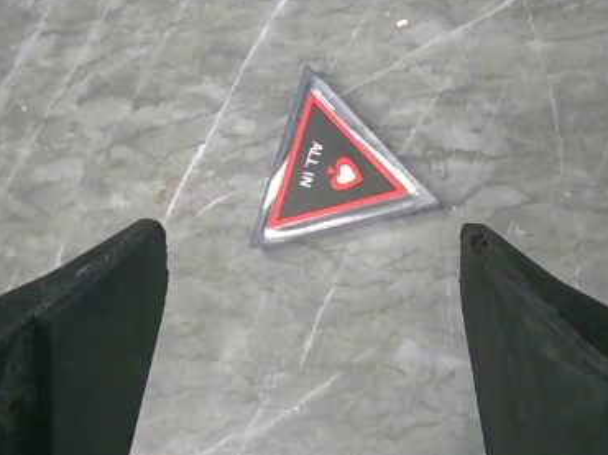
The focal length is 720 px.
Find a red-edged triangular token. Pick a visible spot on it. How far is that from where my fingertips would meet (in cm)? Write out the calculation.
Where the fingertips would meet: at (309, 237), depth ≈ 14.9 cm
Red-edged triangular token: at (340, 184), depth ≈ 26.7 cm
Ahead = object depth - fingertip depth = 26.7 - 14.9 = 11.8 cm
Right of the fingertips ≈ 0.7 cm
Down from the fingertips ≈ -0.5 cm
Straight-line distance = √(ahead² + right² + down²) = √(11.8² + 0.7² + (-0.5)²) = 11.8 cm
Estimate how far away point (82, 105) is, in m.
0.31
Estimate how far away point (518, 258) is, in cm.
11.9
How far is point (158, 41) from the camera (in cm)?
30.3
